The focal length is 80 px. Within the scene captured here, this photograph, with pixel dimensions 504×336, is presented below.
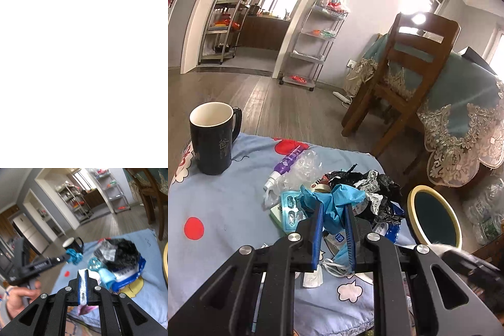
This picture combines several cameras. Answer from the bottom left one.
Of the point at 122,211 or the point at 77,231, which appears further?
the point at 77,231

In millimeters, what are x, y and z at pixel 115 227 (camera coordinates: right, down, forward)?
(429, -339, 1010)

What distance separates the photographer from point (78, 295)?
73 mm

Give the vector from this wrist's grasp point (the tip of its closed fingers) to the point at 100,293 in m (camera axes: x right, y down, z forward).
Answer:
(0.016, 0.002, -0.059)

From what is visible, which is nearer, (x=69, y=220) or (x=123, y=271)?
(x=123, y=271)

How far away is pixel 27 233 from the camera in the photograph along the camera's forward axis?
2250mm

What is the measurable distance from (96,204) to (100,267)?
352.3 cm

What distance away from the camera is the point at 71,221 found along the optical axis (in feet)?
7.000

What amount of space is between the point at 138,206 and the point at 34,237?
3.183 meters

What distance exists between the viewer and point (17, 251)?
138mm

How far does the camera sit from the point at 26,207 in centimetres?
201.1

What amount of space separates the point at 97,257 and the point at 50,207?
7.421 ft

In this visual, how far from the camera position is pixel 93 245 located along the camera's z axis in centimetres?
47.5

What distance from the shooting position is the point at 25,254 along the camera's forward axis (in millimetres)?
158

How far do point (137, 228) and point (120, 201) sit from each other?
0.919m

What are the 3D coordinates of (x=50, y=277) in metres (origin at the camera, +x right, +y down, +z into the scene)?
(-0.508, 0.383, 1.093)

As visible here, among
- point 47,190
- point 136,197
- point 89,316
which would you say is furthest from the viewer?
point 47,190

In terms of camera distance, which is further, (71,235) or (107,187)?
(71,235)

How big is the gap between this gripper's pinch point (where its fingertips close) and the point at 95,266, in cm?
19.2

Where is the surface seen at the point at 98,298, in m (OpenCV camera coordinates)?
(0.014, 0.046, 0.069)

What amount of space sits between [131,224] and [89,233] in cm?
72.0

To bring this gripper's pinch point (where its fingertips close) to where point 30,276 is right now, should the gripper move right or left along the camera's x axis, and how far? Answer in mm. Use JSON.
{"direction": "left", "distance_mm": 121}

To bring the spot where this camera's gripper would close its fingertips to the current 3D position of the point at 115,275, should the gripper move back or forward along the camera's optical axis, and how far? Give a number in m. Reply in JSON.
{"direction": "forward", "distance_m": 0.088}

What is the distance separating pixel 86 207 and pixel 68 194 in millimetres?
817

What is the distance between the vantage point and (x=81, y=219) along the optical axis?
2383 mm

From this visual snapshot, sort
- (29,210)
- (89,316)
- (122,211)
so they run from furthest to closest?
(29,210) → (122,211) → (89,316)

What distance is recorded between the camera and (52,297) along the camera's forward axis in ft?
0.232
